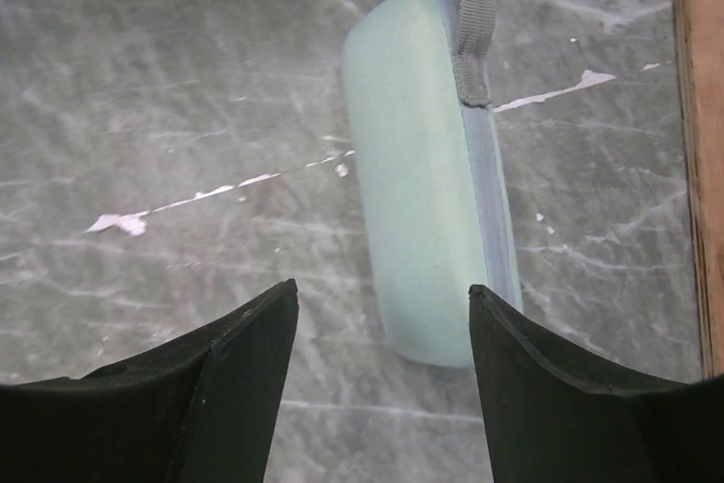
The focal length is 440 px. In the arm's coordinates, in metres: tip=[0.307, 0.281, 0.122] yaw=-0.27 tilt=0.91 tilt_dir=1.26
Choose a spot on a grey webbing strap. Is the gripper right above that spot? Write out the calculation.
Grey webbing strap: at (476, 19)
Where the gripper would land: (379, 282)
Error right in the picture ≈ 0.043 m
Error up in the picture ≈ 0.121 m
Picture right, in the arm's axes = (cos(yaw), sin(yaw)) = (cos(-0.27), sin(-0.27)) = (0.964, -0.267)
Picture up, in the arm's axes = (-sin(yaw), cos(yaw)) = (0.267, 0.964)
Move = error right × picture right + error up × picture up = 0.043 × (0.964, -0.267) + 0.121 × (0.267, 0.964) = (0.074, 0.105) m
New position = tip + move = (0.307, 0.281) + (0.074, 0.105) = (0.381, 0.386) m
Length of the move = √(0.074² + 0.105²) = 0.128 m
Lined up (within 0.02 m)? 0.128 ≥ 0.02, so no
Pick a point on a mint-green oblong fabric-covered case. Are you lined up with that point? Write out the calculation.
Mint-green oblong fabric-covered case: at (416, 95)
Where the gripper would land: (379, 282)
Error right in the picture ≈ 0.016 m
Error up in the picture ≈ 0.084 m
Picture right, in the arm's axes = (cos(yaw), sin(yaw)) = (cos(-0.27), sin(-0.27)) = (0.964, -0.267)
Picture up, in the arm's axes = (-sin(yaw), cos(yaw)) = (0.267, 0.964)
Move = error right × picture right + error up × picture up = 0.016 × (0.964, -0.267) + 0.084 × (0.267, 0.964) = (0.038, 0.077) m
New position = tip + move = (0.307, 0.281) + (0.038, 0.077) = (0.345, 0.358) m
Length of the move = √(0.038² + 0.077²) = 0.086 m
Lined up (within 0.02 m)? 0.086 ≥ 0.02, so no
